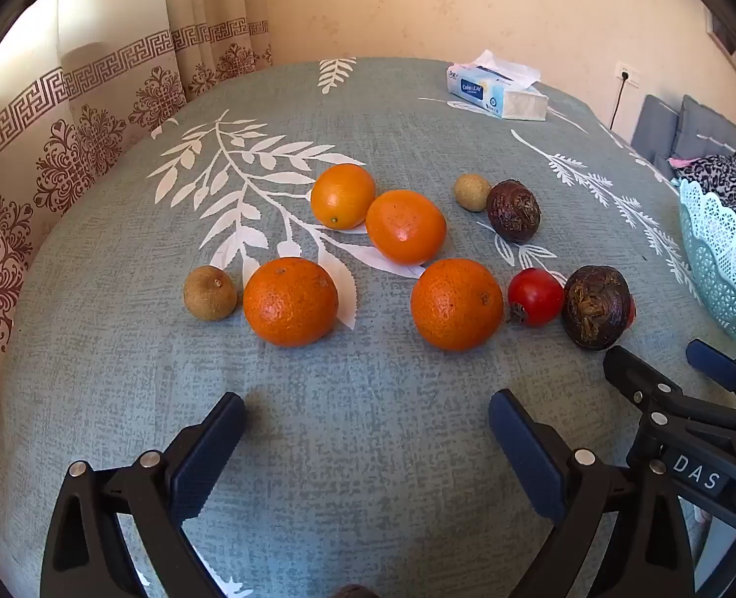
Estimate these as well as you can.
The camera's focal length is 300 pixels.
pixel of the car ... Not found.
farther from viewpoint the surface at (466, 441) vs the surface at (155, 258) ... The surface at (155, 258).
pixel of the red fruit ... (534, 296)
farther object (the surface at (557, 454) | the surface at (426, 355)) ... The surface at (426, 355).
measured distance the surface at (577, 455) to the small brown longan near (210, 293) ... 0.151 meters.
